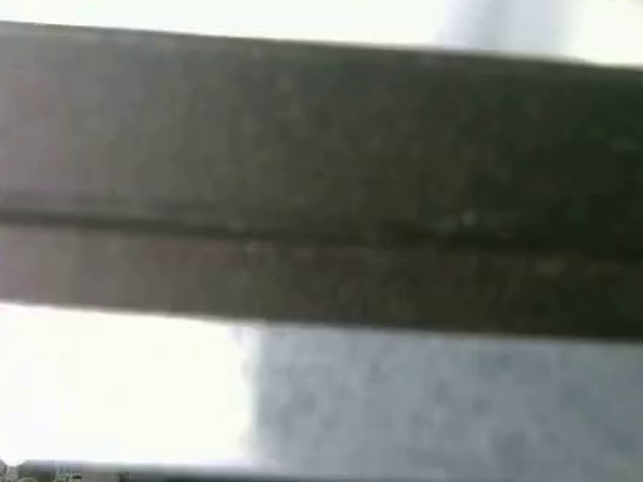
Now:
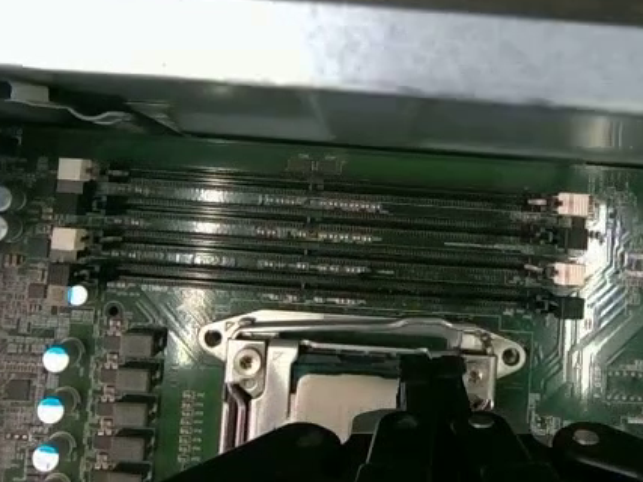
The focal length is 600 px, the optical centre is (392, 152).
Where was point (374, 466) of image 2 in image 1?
on the gripper
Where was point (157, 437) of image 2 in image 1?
out of view
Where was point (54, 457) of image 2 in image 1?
out of view
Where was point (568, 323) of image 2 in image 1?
hidden
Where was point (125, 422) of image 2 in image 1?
out of view
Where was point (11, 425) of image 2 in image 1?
out of view
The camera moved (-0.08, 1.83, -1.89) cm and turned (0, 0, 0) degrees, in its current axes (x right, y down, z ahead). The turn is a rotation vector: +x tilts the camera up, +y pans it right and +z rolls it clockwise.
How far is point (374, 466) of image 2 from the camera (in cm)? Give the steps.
Same point in image 1: it moves with the camera, so can't triangulate
Estimated depth ≈ 9.4 cm
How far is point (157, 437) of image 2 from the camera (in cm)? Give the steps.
Same point in image 1: out of view, so can't triangulate
Estimated depth ≈ 18.4 cm
